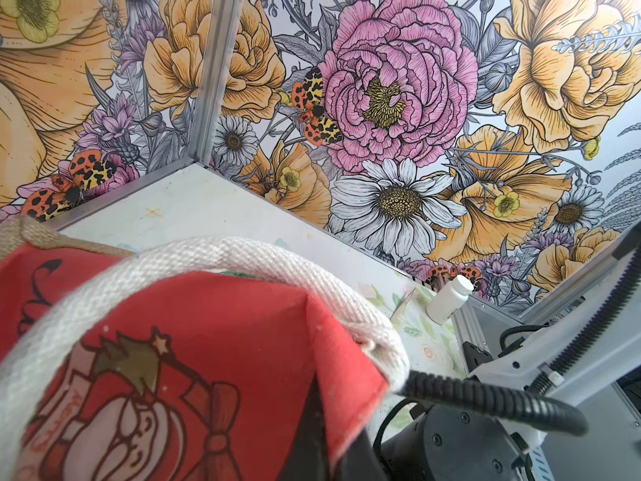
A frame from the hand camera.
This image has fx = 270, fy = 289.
<question>I need to know if point (429, 420) is closer than 10cm to the camera.</question>
<answer>nope</answer>
<question>Please verify whether the lens is less than 9.3cm from point (633, 276).</question>
<answer>nope</answer>
<question>Estimate the distance from the camera to point (203, 132). Roughly is fine.</question>
<answer>69cm</answer>
<question>Looking at this photo, what's the depth of point (319, 116)? Roughly is fine.</question>
<answer>63cm</answer>
<question>please estimate depth for point (217, 132)
Roughly is fine.</question>
<answer>70cm</answer>
<question>Let me know the depth of point (576, 195). Roughly is fine.</question>
<answer>61cm</answer>
